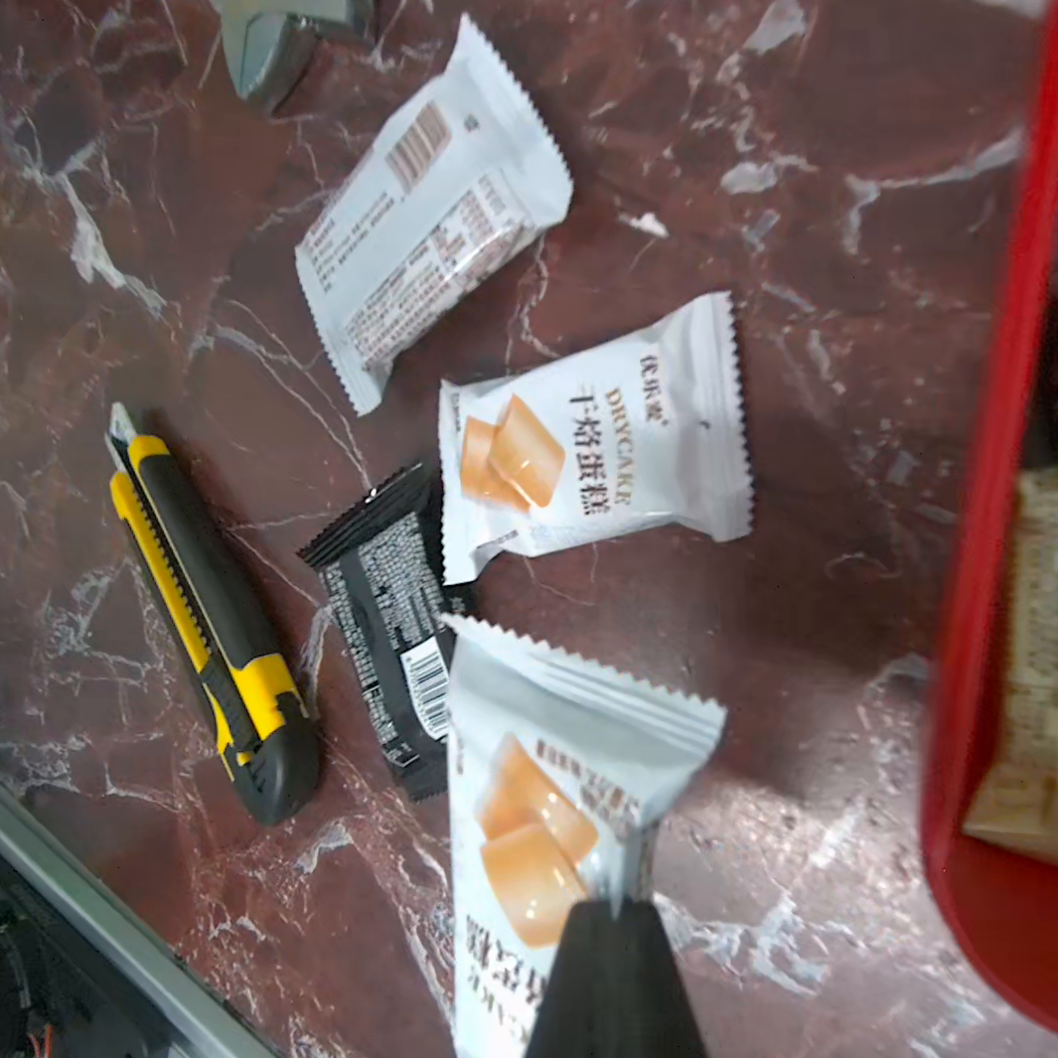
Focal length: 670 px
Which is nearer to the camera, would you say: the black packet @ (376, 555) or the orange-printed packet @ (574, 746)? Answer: The orange-printed packet
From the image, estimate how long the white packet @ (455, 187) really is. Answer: 8.7 centimetres
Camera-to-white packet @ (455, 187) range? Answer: 17.8 centimetres
